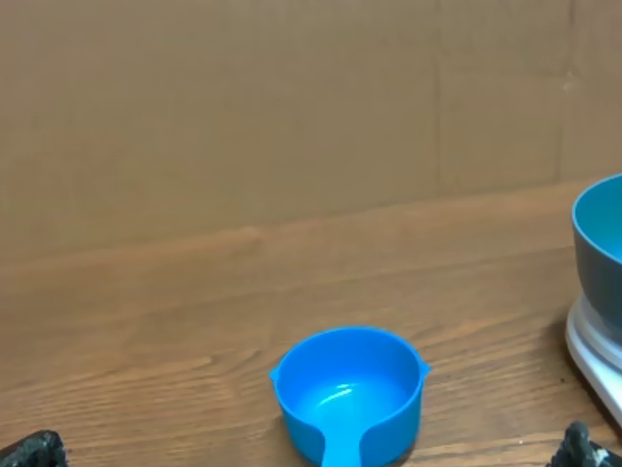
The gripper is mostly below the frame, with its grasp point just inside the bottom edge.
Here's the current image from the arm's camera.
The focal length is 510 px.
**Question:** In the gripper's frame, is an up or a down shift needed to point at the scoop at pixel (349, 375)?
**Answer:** down

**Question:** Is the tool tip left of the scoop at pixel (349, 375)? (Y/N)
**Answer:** Y

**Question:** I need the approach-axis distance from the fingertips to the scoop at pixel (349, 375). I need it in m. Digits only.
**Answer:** 0.201

